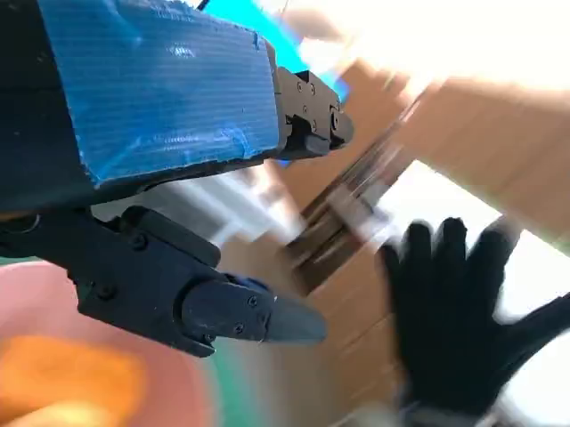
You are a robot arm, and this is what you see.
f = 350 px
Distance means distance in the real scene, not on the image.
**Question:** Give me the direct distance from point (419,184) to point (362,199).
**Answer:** Close to 18.6 in.

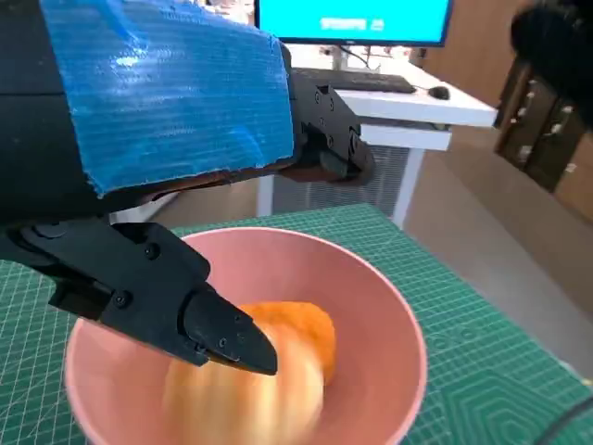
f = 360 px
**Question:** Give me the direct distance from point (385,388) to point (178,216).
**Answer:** Close to 63.4 in.

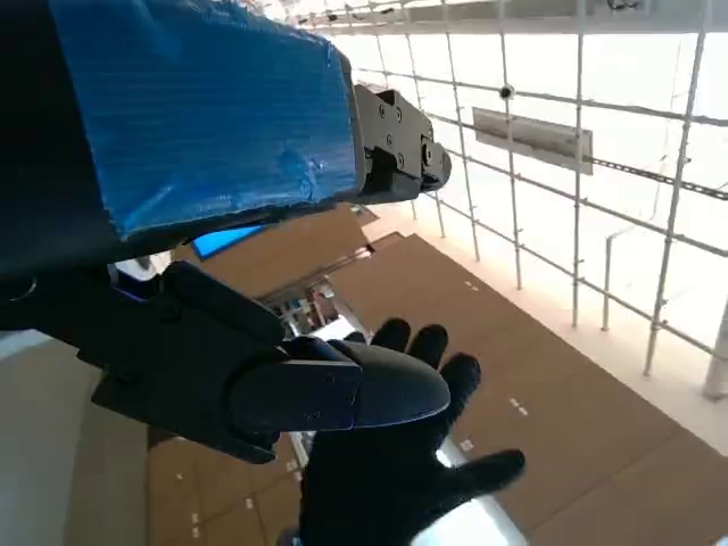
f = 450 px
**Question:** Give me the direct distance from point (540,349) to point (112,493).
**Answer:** Close to 87.3 in.

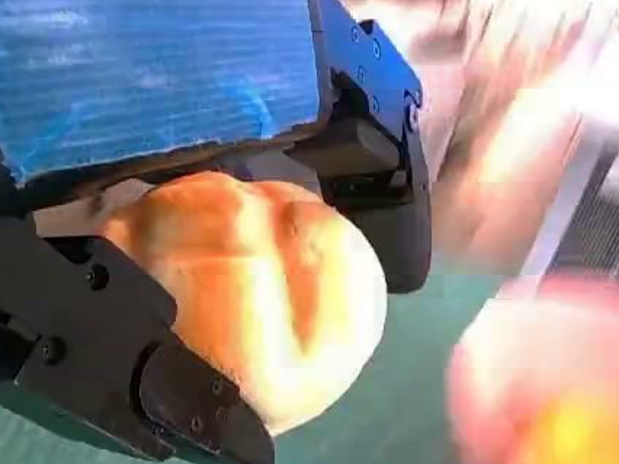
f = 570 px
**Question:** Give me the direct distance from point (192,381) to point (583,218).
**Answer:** Close to 51.6 in.

